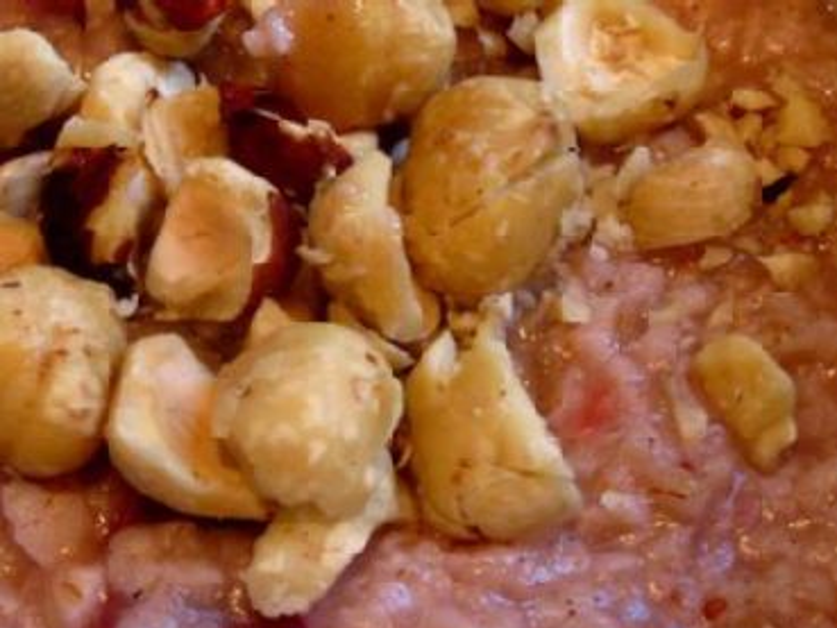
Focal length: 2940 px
Am I right that the hazelnut located at (x=484, y=443) is wider than 1.9 cm?
1. Yes 2. No
2
What is the real-world size of the hazelnut located at (x=484, y=443) at its longest? Use cm.
1.3 cm
